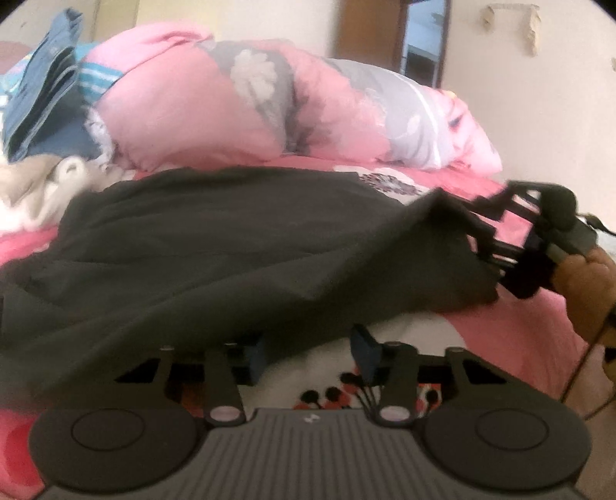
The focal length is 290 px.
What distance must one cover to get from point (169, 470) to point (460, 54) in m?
2.35

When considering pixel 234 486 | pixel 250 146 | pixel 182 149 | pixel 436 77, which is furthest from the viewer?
pixel 436 77

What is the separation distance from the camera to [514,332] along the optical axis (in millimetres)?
206

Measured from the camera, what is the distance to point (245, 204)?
35.1cm

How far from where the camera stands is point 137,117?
394 mm

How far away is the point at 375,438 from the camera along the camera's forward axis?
0.172 feet

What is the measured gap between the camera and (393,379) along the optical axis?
0.07 meters

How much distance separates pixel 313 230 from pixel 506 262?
0.20m

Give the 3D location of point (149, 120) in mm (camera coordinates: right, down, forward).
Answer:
(-288, -257, 407)

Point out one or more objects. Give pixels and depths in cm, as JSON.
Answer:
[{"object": "dark grey soft-fabric garment", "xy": [239, 246], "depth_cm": 25.2}, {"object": "pink floral-print bed sheet", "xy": [512, 327], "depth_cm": 21.2}]

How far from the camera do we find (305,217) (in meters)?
0.33

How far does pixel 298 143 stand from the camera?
63.3 cm

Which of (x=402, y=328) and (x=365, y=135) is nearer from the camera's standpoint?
(x=402, y=328)

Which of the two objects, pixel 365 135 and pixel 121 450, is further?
pixel 365 135

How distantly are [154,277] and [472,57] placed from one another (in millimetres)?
2199

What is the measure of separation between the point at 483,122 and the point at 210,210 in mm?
1894

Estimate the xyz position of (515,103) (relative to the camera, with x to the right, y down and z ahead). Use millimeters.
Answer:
(1223, -949, 1157)

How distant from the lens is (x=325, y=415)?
61mm
